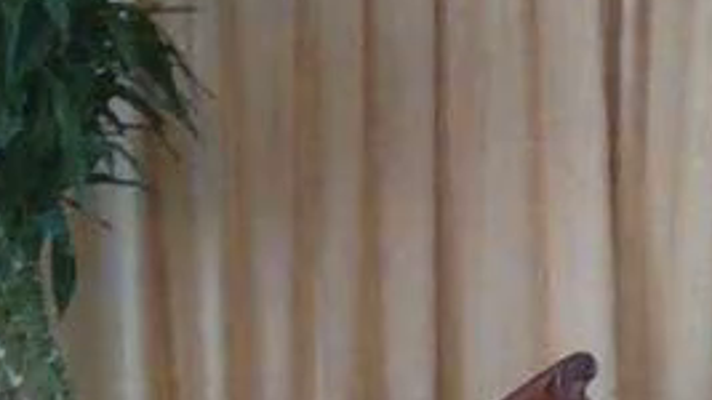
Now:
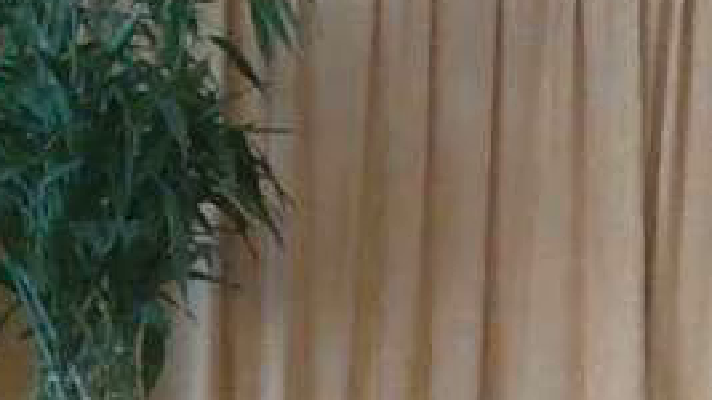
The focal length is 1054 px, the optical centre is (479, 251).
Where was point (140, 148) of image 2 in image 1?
[21, 35]
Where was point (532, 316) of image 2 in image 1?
[488, 208]
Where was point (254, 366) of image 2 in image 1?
[189, 278]
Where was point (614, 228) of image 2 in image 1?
[574, 107]
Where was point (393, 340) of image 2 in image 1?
[338, 242]
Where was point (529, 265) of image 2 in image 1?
[482, 153]
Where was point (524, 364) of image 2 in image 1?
[481, 261]
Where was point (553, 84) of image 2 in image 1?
out of view
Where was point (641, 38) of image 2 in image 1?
out of view
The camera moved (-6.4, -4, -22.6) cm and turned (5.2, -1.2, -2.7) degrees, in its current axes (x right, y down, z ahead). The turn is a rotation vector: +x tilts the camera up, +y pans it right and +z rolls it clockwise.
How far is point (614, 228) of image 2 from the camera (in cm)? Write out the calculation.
In image 1: (574, 107)
Lens distortion: small
Without the rotation = (574, 107) rotated by (-5.2, 1.2, 2.7) degrees = (600, 208)
Disparity in y = 208 − 228 = -20 px
Pixels from centre = 208 − 251 = -43 px
Depth = (focal length × move down − pixels from centre × move ahead) ÷ disparity = (1054 × (-4) − (-43) × (-22.6)) ÷ (-20) = (-4216 − 971.8) ÷ (-20) = -5187.8 ÷ (-20) = 259.4 cm
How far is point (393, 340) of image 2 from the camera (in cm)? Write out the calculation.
In image 1: (338, 242)
Lens distortion: small
Without the rotation = (338, 242) rotated by (-5.2, 1.2, 2.7) degrees = (358, 332)
Disparity in x = 358 − 393 = -35 px
Pixels from centre = 358 − 479 = -121 px
Depth = (focal length × move right − pixels from centre × move ahead) ÷ disparity = (1054 × (-6.4) − (-121) × (-22.6)) ÷ (-35) = (-6745.6 − 2734.6) ÷ (-35) = -9480.2 ÷ (-35) = 270.9 cm
